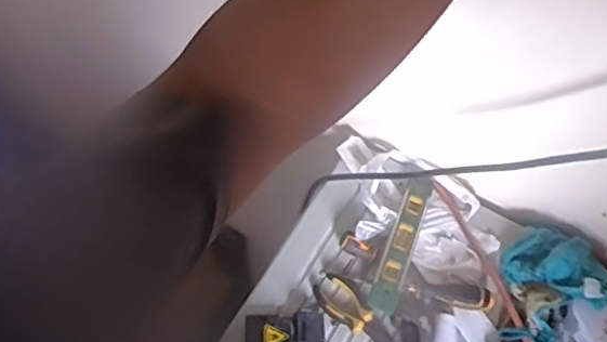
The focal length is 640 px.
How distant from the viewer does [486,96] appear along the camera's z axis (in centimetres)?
87.2

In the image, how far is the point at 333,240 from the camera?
0.951m

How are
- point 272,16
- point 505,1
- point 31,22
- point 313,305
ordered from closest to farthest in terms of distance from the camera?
point 272,16 → point 505,1 → point 313,305 → point 31,22

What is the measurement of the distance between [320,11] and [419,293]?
623mm

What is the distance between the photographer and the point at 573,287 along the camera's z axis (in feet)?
2.779

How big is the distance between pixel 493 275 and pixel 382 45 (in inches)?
25.21

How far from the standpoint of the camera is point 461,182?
1.001 metres

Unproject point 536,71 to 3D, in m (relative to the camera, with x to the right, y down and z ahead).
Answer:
(0.286, -0.122, 0.789)

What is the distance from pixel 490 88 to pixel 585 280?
0.922ft

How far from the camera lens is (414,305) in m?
0.881

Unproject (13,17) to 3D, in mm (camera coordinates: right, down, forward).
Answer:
(-752, -397, 1676)

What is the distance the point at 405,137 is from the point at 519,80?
0.234 meters

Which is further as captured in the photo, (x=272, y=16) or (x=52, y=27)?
(x=52, y=27)

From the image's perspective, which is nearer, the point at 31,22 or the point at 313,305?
the point at 313,305

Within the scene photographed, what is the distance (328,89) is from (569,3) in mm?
423

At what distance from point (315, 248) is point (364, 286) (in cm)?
9.4

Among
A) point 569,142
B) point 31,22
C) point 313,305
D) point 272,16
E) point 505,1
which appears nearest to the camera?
point 272,16

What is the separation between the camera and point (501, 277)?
91.7cm

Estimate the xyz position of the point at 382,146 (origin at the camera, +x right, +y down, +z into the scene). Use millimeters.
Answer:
(126, -39, 1029)

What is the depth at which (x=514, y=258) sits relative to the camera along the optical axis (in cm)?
90.4

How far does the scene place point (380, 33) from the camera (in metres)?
0.360

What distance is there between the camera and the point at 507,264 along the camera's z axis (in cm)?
91.1

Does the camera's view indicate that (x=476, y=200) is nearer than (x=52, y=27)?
Yes
